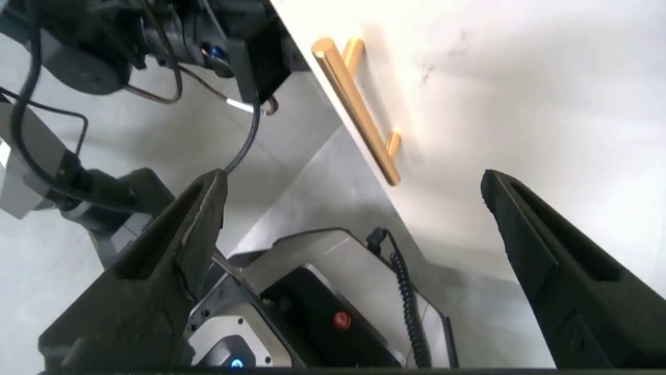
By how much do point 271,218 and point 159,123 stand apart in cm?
43.0

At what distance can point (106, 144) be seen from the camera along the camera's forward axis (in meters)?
0.63

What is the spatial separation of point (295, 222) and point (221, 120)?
0.36 metres

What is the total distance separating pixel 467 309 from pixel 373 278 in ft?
0.84

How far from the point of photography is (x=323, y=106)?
906 millimetres

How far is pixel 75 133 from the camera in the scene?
1.939 ft

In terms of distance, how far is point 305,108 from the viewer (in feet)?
2.87

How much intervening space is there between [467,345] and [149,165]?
75.2cm

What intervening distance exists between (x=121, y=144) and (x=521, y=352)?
2.831 ft

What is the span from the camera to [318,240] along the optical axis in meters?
0.67

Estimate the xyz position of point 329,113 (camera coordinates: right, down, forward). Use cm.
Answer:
(-1.0, -20.0, 93.7)

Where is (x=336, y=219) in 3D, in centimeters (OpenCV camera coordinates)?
(1.0, 8.9, 91.6)

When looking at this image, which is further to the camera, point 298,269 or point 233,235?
point 233,235

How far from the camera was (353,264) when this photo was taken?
2.058 ft

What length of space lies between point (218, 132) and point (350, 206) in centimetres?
37.9

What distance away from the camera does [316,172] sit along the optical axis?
98.9cm

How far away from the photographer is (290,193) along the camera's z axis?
39.43 inches

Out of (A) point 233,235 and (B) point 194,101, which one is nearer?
(B) point 194,101

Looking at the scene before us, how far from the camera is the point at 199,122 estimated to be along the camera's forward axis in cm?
72.0

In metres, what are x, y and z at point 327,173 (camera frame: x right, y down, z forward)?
(-0.016, -0.036, 0.974)
